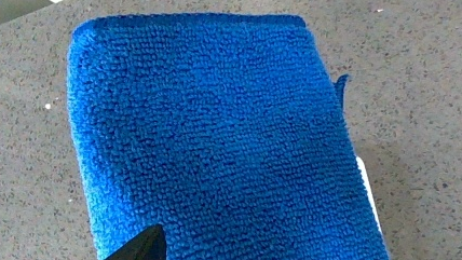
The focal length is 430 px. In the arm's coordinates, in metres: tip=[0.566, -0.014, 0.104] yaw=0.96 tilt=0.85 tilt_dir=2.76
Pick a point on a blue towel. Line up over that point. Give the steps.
Blue towel: pixel (211, 136)
Spot straight below the gripper: (357, 257)
Offset right in the image ~ -0.046 m
Offset up in the image ~ 0.039 m
Image right, in the arm's axes = (cos(yaw), sin(yaw)) = (cos(0.96), sin(0.96)) = (0.574, 0.819)
Image up, in the arm's axes = (-sin(yaw), cos(yaw)) = (-0.819, 0.574)
Move = offset right * image right + offset up * image up = -0.046 * (0.574, 0.819) + 0.039 * (-0.819, 0.574) = (-0.058, -0.015) m
Goal = tip + move = (0.566, -0.014) + (-0.058, -0.015) = (0.508, -0.029) m
Length of the move = sqrt((-0.058)**2 + (-0.015)**2) = 0.060 m
Lined up before moving (within 0.02 m)? 0.060 >= 0.02, so no
